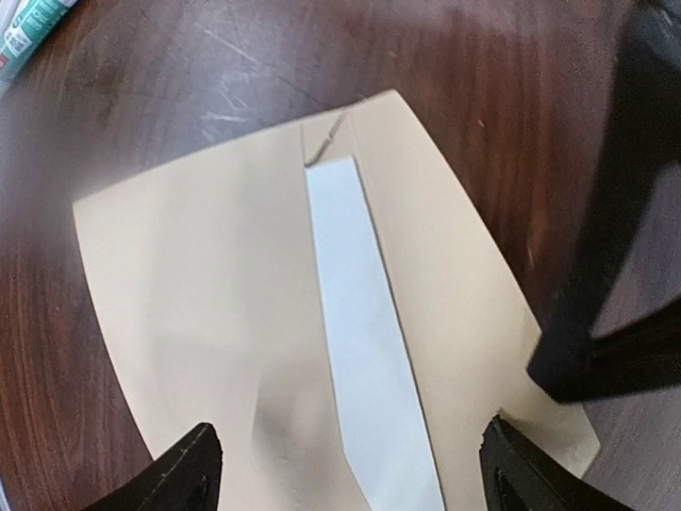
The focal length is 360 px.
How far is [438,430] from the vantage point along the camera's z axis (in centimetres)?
11.2

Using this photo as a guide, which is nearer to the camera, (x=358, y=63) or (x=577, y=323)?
(x=577, y=323)

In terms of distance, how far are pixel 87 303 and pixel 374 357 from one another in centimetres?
11.2

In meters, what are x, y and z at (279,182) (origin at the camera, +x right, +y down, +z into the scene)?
(-0.021, -0.022, 0.109)

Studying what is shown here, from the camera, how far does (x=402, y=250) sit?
0.357 ft

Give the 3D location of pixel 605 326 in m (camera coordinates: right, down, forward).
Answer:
(0.096, 0.027, 0.108)

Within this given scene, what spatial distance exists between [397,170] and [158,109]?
0.09m

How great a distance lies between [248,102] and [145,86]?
45 millimetres

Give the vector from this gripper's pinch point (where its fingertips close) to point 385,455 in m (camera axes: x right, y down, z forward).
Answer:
(0.013, 0.017, 0.022)

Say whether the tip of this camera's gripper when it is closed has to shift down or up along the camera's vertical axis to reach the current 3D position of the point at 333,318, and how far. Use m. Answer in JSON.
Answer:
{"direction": "up", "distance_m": 0.034}

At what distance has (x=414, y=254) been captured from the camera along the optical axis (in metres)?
0.11

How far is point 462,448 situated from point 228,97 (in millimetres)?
146

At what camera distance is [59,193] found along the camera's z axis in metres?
0.12

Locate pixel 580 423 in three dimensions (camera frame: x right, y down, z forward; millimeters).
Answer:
(92, 66, 110)

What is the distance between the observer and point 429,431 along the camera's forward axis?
11.2cm

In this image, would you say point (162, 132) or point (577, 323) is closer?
point (577, 323)

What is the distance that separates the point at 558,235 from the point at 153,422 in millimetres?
165

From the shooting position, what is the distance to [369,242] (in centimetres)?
10.9

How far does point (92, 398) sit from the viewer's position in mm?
121

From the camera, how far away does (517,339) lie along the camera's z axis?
10.8 centimetres

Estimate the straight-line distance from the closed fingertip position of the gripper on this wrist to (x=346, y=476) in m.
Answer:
0.04

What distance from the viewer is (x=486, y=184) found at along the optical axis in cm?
10.6

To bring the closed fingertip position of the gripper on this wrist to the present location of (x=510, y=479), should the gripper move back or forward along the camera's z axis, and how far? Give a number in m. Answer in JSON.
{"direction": "back", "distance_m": 0.020}

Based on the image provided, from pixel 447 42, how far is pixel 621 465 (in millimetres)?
193
